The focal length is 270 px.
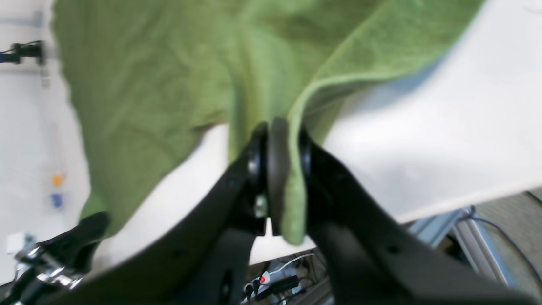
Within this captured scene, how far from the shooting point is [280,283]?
1.270m

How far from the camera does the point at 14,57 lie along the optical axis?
2.720ft

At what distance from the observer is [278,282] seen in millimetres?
1271

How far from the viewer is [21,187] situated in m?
0.903

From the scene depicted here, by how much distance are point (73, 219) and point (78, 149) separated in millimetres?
298

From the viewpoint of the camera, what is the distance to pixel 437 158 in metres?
0.116

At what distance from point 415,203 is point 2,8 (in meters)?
1.255

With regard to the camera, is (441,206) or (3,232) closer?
(441,206)

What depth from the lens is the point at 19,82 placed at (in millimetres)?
971

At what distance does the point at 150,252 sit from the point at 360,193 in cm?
5.5

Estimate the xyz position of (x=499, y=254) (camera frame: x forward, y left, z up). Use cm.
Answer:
(67.9, -62.0, -27.6)

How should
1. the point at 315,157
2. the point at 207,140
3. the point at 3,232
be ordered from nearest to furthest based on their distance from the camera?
the point at 315,157
the point at 207,140
the point at 3,232

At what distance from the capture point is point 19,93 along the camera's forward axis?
37.86 inches

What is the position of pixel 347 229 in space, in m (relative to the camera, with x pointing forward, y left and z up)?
(0.066, -0.019, -0.019)

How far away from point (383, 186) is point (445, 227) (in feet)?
1.784

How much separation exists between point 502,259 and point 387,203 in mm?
829

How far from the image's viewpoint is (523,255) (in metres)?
0.644

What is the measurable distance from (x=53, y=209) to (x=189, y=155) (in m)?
0.947

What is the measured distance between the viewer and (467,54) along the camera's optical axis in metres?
0.104

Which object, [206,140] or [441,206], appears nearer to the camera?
[441,206]

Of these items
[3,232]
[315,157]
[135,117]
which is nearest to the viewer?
[315,157]

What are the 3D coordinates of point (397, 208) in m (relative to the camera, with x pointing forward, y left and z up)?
(0.128, -0.063, -0.028)

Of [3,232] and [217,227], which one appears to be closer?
[217,227]
